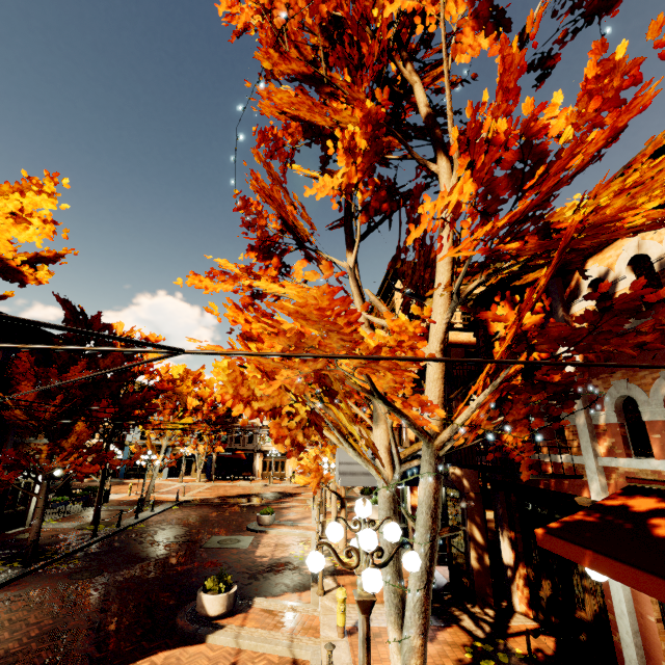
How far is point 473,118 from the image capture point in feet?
8.03

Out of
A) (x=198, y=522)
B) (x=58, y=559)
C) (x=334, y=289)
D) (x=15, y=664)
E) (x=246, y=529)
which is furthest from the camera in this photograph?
(x=198, y=522)

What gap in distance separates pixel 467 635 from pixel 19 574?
14.3m

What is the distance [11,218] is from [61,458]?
32.7ft

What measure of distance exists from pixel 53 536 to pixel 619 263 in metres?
23.8

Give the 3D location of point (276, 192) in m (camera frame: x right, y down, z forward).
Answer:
(-1.25, -3.14, 7.46)

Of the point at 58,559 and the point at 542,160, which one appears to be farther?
the point at 58,559

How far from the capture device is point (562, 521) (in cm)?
596

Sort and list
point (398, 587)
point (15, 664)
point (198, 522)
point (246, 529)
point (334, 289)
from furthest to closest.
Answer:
point (198, 522), point (246, 529), point (15, 664), point (398, 587), point (334, 289)

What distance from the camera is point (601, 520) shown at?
556 cm

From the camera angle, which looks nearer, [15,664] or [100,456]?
[15,664]

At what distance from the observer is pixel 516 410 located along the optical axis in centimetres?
440

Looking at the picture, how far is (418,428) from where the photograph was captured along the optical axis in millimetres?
4590

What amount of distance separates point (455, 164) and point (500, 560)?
50.4 ft

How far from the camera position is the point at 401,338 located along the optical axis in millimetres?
4012

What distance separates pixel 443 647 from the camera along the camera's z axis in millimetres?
7691

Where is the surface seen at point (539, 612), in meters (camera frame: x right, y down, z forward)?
(5.52, 7.45, 8.85)

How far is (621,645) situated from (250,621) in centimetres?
807

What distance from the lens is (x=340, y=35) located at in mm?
7996

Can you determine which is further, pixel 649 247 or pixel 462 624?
pixel 462 624

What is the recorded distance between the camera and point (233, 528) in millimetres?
18297

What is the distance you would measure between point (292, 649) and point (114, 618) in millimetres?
5164

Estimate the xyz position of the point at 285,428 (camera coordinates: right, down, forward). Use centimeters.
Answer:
(-86, 174, 603)
